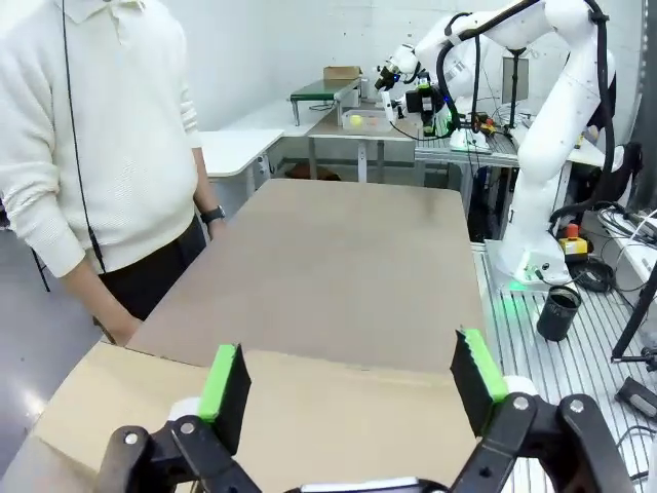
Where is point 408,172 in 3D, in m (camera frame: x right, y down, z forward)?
(0.674, -0.676, 3.057)

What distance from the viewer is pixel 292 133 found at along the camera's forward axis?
1913mm

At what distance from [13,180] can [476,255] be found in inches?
42.09

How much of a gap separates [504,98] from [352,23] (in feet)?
5.087

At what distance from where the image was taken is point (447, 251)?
0.774m

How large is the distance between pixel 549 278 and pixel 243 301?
29.01 inches

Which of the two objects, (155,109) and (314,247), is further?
(314,247)

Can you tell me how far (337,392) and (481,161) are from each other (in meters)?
1.701

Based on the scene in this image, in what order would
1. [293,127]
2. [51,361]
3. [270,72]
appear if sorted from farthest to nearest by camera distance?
[270,72], [293,127], [51,361]

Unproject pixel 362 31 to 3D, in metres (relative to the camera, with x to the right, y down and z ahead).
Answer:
(0.305, -1.946, 2.887)

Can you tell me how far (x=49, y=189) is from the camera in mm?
482

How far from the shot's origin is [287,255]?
780 mm

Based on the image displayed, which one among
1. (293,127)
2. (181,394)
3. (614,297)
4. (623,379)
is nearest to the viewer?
(181,394)

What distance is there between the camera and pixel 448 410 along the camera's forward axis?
0.454 metres

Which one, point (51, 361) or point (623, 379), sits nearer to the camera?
point (623, 379)

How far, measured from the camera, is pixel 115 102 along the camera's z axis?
0.557 m

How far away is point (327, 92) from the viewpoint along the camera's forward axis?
1.924m

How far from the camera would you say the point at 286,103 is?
2.622m

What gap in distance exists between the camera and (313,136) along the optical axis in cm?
187.4

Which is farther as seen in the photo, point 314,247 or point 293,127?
point 293,127

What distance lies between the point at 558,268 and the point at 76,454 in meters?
1.040

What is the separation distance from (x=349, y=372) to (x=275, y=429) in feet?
0.455

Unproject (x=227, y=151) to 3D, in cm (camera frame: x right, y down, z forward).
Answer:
(-40.8, -40.6, 143.3)
